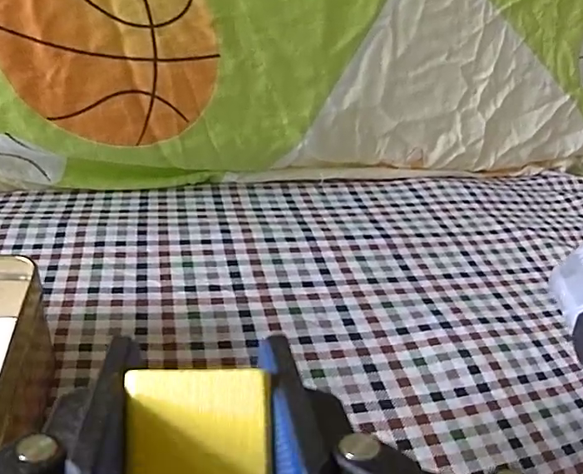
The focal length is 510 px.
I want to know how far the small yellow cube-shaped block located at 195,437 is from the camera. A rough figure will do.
Roughly 9 cm.

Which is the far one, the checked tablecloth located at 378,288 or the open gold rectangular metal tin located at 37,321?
The checked tablecloth is further away.

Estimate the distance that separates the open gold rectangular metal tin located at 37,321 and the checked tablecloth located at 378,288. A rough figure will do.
About 20 cm apart.

